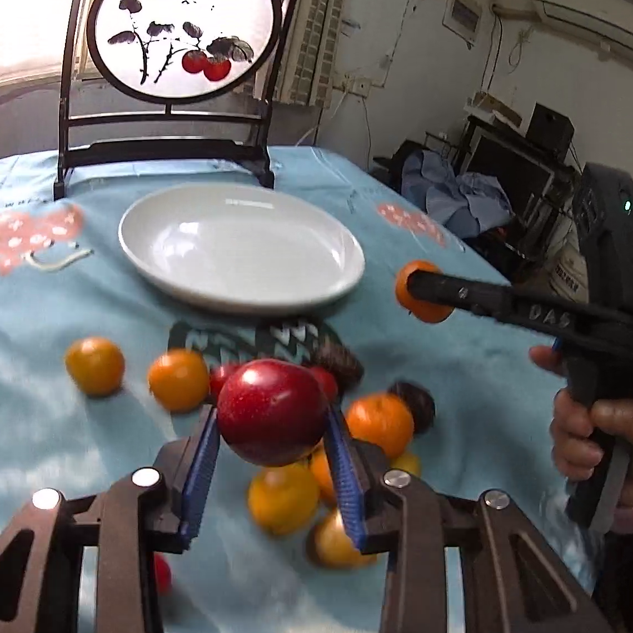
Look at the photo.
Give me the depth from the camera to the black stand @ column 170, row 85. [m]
0.425 meters

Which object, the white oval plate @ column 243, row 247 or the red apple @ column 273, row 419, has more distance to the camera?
the white oval plate

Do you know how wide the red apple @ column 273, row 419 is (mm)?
37 millimeters

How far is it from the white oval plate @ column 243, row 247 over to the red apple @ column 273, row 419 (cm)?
29.4 centimeters

